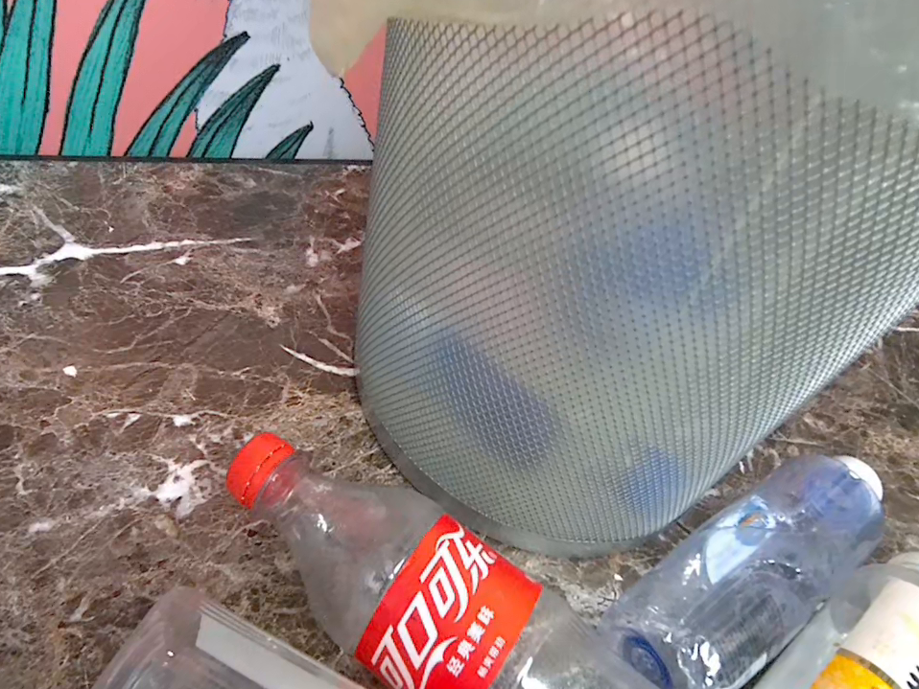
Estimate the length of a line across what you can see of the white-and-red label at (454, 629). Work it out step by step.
Physical span ≈ 4.5 cm
Edges: (391, 586), (503, 663)
Span in pixels = sqrt((503 - 391)^2 + (663 - 586)^2) = 136 px
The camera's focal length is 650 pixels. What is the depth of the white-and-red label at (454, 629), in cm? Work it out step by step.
Depth = focal length * physical span / span in pixels = 650 * 4.5 / 136 = 21.5 cm
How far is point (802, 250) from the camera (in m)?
0.179
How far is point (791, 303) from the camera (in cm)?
19.6
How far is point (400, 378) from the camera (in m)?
0.292
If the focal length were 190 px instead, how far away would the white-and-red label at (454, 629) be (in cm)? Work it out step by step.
Depth = focal length * physical span / span in pixels = 190 * 4.5 / 136 = 6.3 cm
